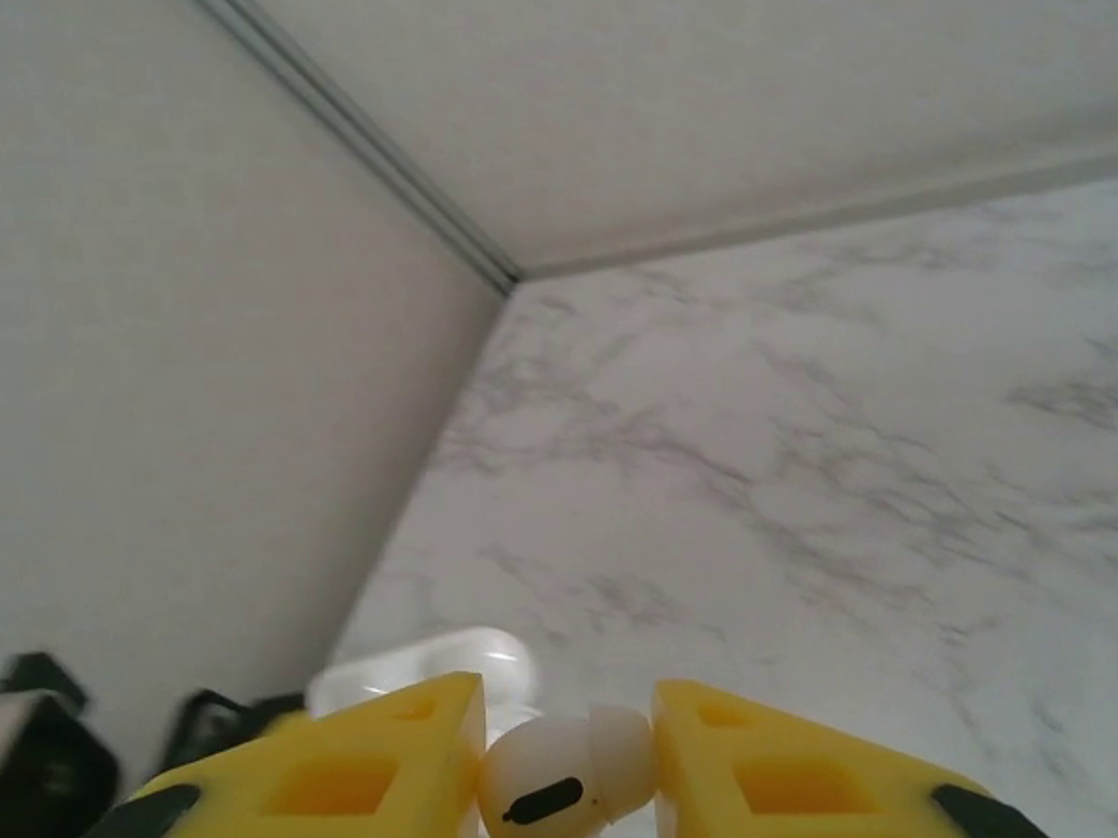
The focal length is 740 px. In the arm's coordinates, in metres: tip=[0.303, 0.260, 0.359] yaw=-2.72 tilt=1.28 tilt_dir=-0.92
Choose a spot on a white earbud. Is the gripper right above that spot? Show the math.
White earbud: pixel (561, 795)
Going straight down, the gripper lands at: (567, 708)
Error right in the picture ≈ 0.001 m
Error up in the picture ≈ -0.010 m
Picture right, in the arm's axes = (cos(yaw), sin(yaw)) = (cos(-2.72), sin(-2.72)) = (-0.912, -0.409)
Picture up, in the arm's axes = (-sin(yaw), cos(yaw)) = (0.409, -0.912)
Move = error right × picture right + error up × picture up = 0.001 × (-0.912, -0.409) + (-0.010) × (0.409, -0.912) = (-0.005, 0.009) m
Goal = tip + move = (0.303, 0.260) + (-0.005, 0.009) = (0.298, 0.269) m
Length of the move = √((-0.005)² + 0.009²) = 0.010 m
Lined up (within 0.02 m)? 0.010 < 0.02, so yes
